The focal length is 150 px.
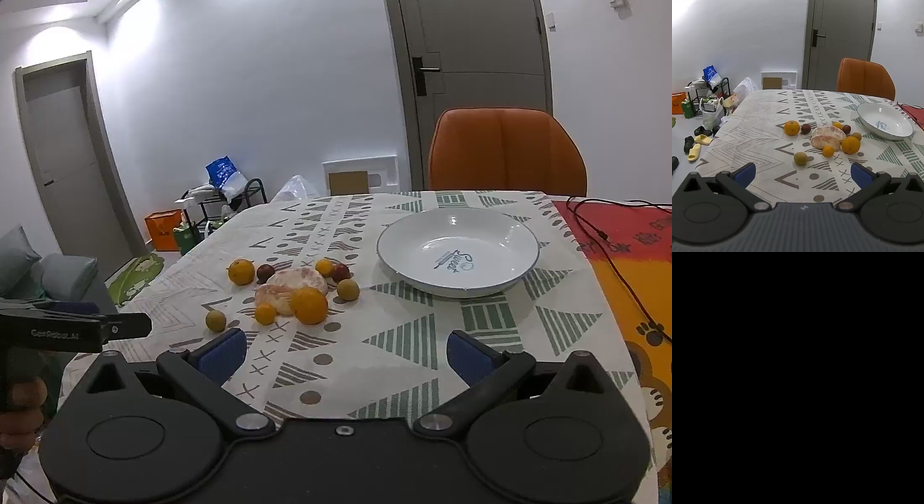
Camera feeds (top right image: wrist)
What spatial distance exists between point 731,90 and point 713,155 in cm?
180.0

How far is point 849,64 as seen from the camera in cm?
80.8

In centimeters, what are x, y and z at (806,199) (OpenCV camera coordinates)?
(1.4, 12.2, 21.7)

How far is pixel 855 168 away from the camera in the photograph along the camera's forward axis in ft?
0.400

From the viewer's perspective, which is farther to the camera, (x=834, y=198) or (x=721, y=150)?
(x=721, y=150)

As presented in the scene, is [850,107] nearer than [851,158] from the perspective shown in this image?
No

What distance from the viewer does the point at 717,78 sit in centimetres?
159.4

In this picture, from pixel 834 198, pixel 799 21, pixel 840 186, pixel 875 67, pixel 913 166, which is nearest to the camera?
pixel 834 198

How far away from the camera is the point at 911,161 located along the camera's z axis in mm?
292

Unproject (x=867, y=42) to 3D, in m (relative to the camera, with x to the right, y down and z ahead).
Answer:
(0.898, -1.108, 1.507)

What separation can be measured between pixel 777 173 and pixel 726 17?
1.999 meters

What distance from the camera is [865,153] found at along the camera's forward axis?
318 mm

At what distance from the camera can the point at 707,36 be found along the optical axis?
54.18 inches

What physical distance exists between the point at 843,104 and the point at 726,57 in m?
1.736

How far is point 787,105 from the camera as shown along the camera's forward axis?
0.498 m

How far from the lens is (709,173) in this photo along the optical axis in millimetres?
240

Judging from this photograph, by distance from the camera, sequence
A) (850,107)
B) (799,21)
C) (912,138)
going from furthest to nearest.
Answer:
1. (799,21)
2. (850,107)
3. (912,138)

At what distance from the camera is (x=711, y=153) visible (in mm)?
285

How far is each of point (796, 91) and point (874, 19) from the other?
1723mm

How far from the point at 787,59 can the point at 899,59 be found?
1299 millimetres

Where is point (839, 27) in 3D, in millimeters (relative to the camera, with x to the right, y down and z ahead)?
(500, -1219, 1424)

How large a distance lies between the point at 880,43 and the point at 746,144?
1841mm
